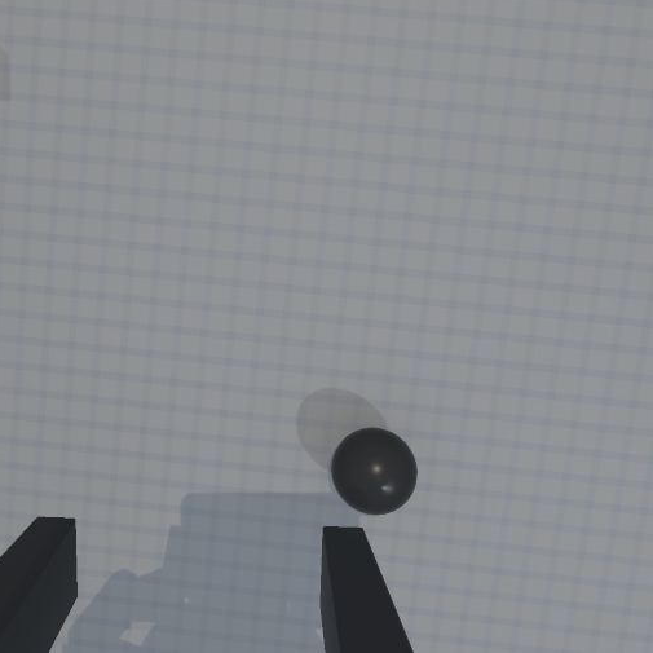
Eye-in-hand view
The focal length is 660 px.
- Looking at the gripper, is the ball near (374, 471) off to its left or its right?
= right
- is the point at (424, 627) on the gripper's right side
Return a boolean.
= true
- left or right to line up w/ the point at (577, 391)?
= right
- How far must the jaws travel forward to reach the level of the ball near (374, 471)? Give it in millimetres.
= 109
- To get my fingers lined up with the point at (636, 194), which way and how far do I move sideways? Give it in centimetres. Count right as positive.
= +12.9
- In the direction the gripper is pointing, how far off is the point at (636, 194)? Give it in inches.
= 5.4
